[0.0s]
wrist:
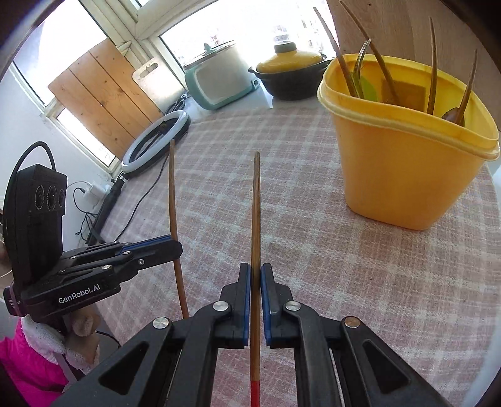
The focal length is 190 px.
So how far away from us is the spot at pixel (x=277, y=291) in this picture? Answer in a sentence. It's roughly 3.7 inches from the lens.
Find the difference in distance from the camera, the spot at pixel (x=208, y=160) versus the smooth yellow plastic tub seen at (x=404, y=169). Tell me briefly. About 9.6 inches further away.
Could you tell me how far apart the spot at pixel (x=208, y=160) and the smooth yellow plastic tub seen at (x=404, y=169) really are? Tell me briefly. Around 12.4 inches.
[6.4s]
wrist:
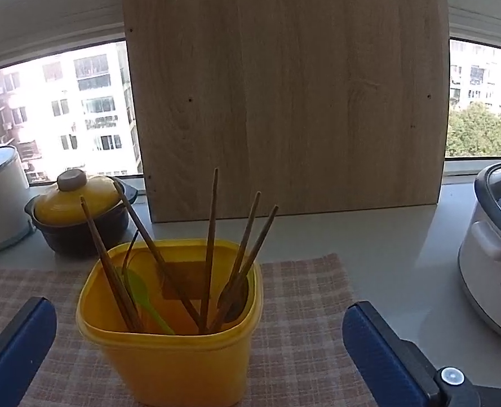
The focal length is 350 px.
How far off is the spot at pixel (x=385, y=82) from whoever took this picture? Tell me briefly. Approximately 20.7 inches.
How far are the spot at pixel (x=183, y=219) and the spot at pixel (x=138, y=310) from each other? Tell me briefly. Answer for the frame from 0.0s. Just about 6.7 inches.
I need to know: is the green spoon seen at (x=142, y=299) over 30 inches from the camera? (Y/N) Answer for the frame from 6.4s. N
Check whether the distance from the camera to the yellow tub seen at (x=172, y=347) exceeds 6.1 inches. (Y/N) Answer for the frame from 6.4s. Y
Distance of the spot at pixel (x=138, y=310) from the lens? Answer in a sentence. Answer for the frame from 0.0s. It's 9.6 inches away.
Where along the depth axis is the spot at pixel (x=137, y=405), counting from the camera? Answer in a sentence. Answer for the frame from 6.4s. It's about 11.9 inches away.
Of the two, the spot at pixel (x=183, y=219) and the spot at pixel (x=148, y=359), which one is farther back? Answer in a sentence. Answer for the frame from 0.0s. My answer is the spot at pixel (x=183, y=219).
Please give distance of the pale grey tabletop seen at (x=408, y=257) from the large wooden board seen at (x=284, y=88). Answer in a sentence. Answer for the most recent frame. It's about 12.8 inches.
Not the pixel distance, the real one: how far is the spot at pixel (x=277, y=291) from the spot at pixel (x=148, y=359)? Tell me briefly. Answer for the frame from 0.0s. About 2.8 inches.
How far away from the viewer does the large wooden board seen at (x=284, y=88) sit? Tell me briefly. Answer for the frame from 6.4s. Around 20.5 inches.
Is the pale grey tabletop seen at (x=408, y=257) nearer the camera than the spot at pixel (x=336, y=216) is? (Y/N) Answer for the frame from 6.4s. Y
